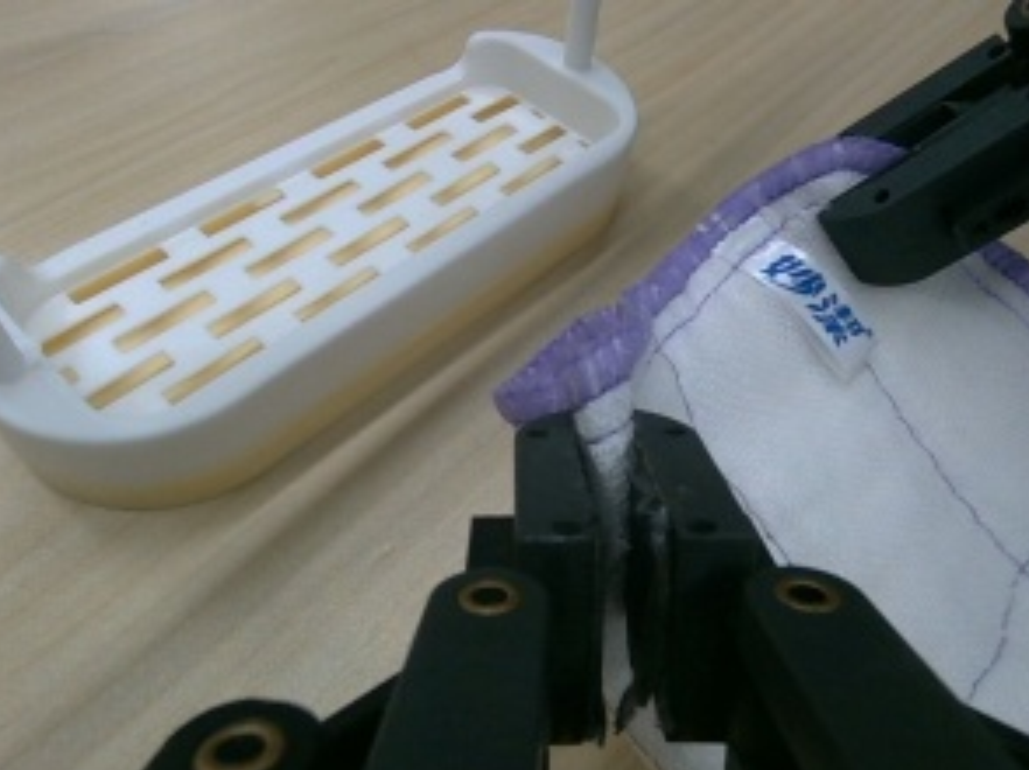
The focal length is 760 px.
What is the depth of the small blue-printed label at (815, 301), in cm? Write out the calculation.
Actual size ≈ 2.6 cm
Edges: (766, 246), (867, 359)
Size in the image = √((867 - 766)² + (359 - 246)²) = 152 px
Depth = focal length · actual size / size in the image = 760 · 2.6 / 152 = 13.0 cm
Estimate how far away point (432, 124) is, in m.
0.20
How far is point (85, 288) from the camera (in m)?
0.16
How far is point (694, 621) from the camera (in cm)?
7.2
